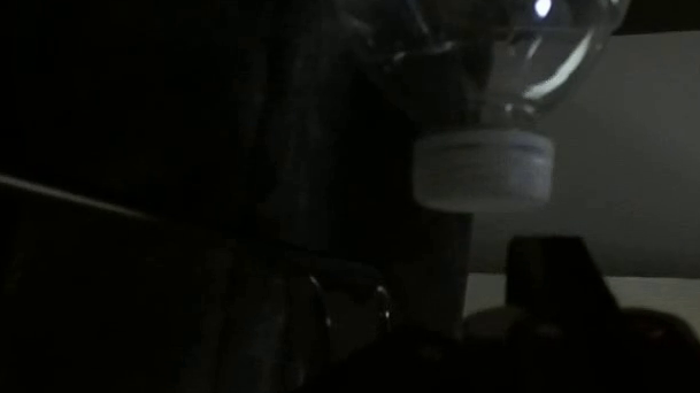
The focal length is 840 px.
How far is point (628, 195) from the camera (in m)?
0.787
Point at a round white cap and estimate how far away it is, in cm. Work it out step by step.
Location: (484, 168)
Endpoints: (414, 170), (552, 170)
Size in pixels = 552 − 414 = 138 px
Physical size ≈ 2.6 cm
Depth = focal length × physical size ÷ size in pixels = 840 × 2.6 ÷ 138 = 15.8 cm
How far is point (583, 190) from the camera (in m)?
0.796
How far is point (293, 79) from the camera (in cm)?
26.4
